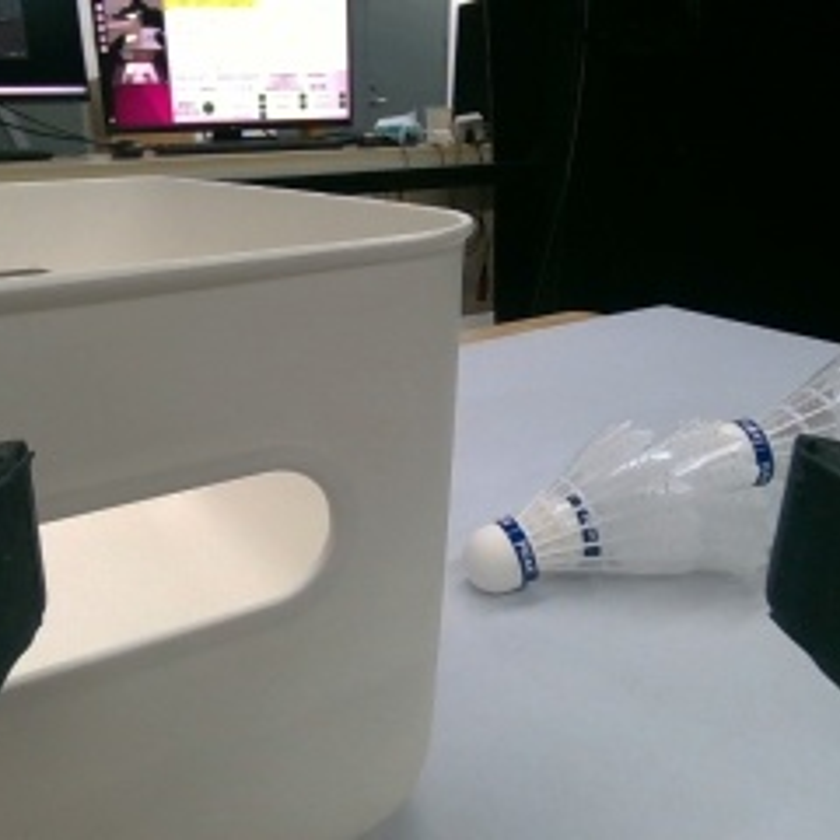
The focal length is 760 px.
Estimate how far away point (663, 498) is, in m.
0.276
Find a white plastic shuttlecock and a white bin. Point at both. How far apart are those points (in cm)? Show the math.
White plastic shuttlecock: at (659, 505), depth ≈ 27.6 cm
White bin: at (190, 330), depth ≈ 11.7 cm
Difference across the image ≈ 15.0 cm
Depth difference = 27.6 - 11.7 = 15.9 cm
Total distance = √(difference across the image² + depth difference²) = √(15.0² + 15.9²) = 21.9 cm
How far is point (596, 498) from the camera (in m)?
0.281
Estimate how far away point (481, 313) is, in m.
1.755
